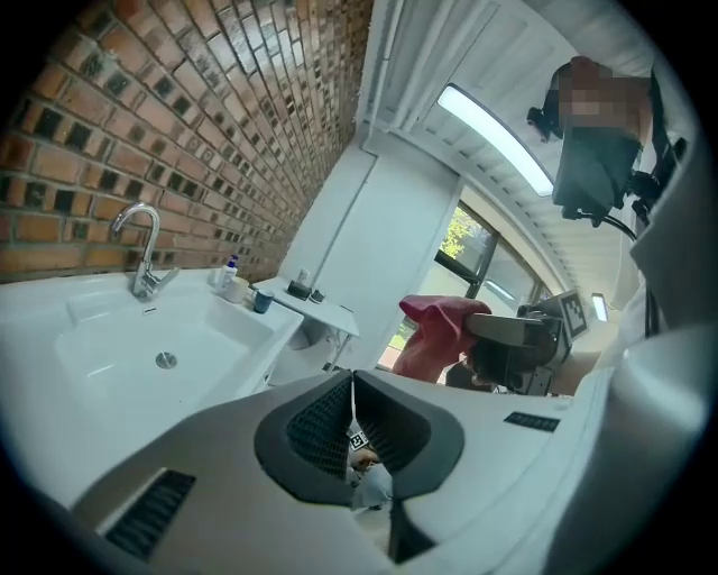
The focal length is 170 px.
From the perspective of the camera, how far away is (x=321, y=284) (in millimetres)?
1644

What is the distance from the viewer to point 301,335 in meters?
1.332

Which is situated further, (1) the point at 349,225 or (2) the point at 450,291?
(2) the point at 450,291

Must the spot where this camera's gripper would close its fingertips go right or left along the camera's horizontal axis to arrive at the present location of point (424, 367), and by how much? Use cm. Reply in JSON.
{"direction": "right", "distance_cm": 7.5}

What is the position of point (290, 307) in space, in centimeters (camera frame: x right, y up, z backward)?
(-41.9, -15.6, -106.0)

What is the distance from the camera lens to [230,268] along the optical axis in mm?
656

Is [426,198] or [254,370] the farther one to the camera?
[426,198]

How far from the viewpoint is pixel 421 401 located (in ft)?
0.203

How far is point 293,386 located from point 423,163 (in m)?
2.302

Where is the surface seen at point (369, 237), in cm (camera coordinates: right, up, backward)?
(15.2, 45.7, -165.7)

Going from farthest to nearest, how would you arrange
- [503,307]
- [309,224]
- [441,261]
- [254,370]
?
[503,307]
[441,261]
[309,224]
[254,370]

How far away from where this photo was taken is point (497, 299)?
2206mm

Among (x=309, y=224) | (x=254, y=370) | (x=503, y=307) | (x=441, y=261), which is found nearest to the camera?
(x=254, y=370)

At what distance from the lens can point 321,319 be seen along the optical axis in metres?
1.109

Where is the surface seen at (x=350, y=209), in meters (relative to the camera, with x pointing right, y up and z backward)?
(-0.038, 0.738, -1.616)

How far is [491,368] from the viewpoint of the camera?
0.174 meters

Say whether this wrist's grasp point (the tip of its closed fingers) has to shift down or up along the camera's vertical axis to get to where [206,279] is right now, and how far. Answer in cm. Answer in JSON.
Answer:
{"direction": "up", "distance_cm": 7.2}

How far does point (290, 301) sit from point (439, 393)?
1150 millimetres

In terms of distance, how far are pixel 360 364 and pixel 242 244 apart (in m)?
1.580

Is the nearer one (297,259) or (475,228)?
(297,259)

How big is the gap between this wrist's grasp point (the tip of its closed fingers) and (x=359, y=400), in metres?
0.026

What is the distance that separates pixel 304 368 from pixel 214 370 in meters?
0.901

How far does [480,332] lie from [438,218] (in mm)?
1901

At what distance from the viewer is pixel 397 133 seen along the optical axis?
1509 millimetres

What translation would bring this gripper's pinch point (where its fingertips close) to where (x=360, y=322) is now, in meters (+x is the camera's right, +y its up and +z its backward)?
(0.056, -0.353, -1.595)

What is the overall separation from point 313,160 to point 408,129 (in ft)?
3.840

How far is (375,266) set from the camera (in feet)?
5.518
